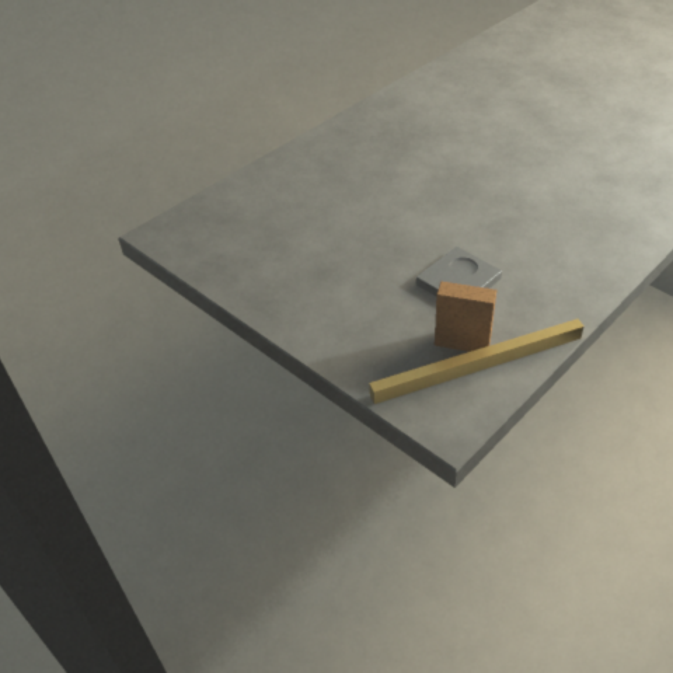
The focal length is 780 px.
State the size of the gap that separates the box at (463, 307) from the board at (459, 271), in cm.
3.7 centimeters
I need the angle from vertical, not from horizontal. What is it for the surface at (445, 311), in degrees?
0°
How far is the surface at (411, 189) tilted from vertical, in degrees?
90°
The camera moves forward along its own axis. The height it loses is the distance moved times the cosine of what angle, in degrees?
44°
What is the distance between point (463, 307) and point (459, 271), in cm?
12.9 centimeters
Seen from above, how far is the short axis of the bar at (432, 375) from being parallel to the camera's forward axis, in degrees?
19°
